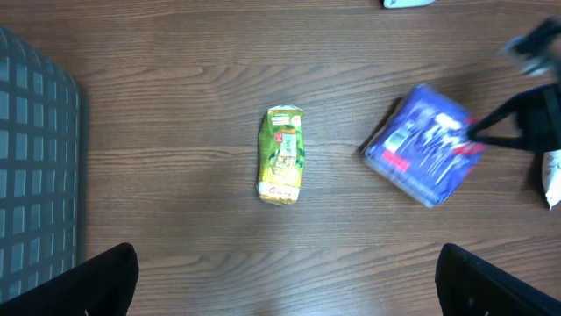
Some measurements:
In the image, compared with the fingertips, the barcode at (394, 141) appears higher.
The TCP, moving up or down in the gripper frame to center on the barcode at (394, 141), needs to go 7.3 cm down.
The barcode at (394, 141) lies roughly 32.4 cm from the fingertips.
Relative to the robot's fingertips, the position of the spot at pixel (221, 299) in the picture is lower.
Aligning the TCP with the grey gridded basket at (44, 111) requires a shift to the left.
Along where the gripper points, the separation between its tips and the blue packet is 26.7 cm.
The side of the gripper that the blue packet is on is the right.
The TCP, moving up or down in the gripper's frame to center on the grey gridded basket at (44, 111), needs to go 2.2 cm down.
